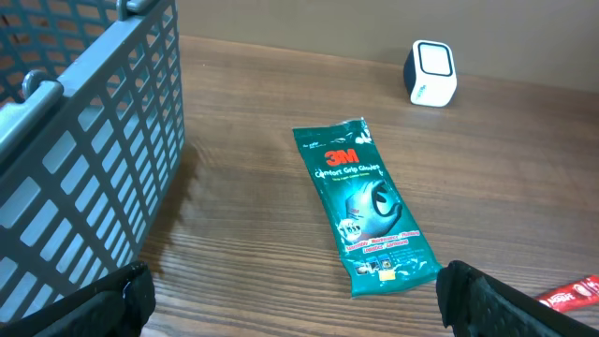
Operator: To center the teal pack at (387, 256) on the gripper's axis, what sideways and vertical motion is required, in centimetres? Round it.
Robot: right 11, then down 20
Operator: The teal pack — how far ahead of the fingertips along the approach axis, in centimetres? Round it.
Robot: 23
